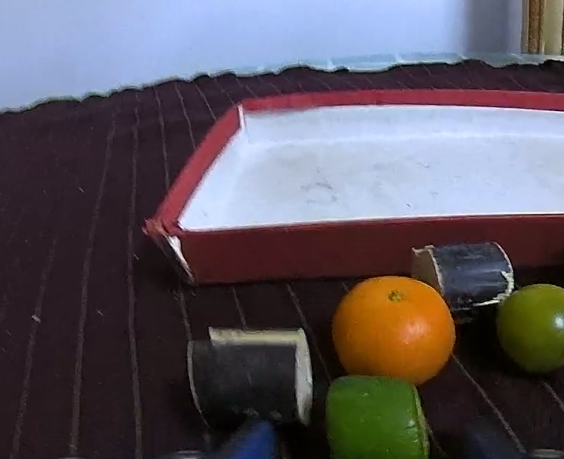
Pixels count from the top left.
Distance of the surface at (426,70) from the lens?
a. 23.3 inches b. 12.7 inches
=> a. 23.3 inches
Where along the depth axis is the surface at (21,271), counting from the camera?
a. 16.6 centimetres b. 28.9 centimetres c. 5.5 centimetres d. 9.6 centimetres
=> b. 28.9 centimetres
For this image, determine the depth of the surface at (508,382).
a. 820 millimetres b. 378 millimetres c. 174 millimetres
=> c. 174 millimetres
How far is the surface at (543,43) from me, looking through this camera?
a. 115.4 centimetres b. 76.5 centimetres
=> b. 76.5 centimetres
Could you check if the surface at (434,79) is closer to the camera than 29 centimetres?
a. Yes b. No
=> b. No
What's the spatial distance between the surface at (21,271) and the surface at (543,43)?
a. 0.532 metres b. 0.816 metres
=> b. 0.816 metres
